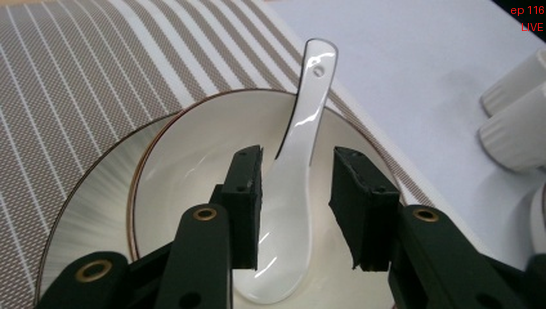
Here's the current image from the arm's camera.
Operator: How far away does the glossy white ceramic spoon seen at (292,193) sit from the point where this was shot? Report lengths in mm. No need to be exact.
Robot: 155
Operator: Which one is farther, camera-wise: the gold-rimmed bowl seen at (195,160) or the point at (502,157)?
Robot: point at (502,157)
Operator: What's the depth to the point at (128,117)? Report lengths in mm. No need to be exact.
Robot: 191
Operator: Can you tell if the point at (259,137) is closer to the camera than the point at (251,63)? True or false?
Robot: True
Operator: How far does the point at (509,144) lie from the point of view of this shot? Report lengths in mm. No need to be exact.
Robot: 260
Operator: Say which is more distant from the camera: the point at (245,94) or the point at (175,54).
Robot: point at (175,54)
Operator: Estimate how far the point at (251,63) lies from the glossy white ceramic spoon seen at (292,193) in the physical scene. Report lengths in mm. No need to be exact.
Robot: 146
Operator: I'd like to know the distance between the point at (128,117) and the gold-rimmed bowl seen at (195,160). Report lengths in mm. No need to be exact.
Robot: 82
